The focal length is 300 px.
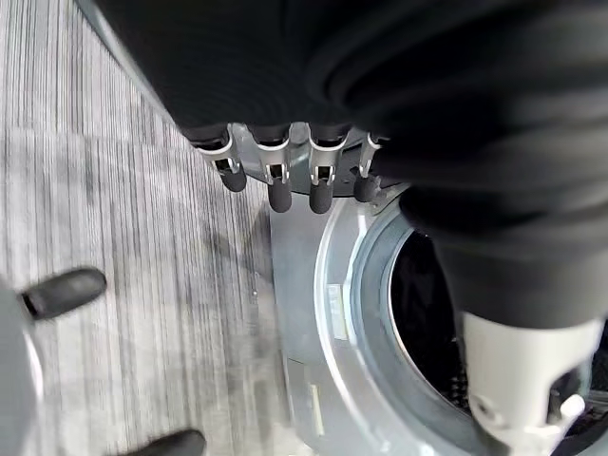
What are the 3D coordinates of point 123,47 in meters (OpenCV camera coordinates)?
(-0.043, -0.045, 0.068)

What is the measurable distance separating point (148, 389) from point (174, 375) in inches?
1.73

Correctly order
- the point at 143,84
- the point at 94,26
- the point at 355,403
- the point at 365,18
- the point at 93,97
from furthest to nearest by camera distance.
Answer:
the point at 93,97 → the point at 355,403 → the point at 94,26 → the point at 143,84 → the point at 365,18

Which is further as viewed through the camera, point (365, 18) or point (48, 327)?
point (48, 327)

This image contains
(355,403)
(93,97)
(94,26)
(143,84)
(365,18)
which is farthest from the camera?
(93,97)

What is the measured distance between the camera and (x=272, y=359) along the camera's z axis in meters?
0.64

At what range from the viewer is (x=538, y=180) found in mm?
47

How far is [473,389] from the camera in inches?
3.04

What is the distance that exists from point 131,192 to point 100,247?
4.43 inches

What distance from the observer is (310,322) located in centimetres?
51.8

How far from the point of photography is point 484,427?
7.5cm

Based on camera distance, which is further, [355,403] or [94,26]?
[355,403]

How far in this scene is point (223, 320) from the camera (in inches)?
23.55

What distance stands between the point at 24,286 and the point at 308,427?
548mm

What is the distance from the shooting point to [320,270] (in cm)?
47.7

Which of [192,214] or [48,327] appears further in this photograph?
[192,214]

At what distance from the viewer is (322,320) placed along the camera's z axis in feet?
1.57

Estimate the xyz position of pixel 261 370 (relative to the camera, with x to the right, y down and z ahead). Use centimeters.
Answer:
(-10.3, 26.4, 62.6)

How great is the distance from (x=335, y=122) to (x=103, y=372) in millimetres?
602

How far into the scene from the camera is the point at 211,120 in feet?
0.28

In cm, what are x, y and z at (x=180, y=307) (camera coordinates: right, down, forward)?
(-24.9, 11.9, 56.5)

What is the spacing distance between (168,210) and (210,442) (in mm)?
451

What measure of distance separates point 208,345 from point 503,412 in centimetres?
58.8
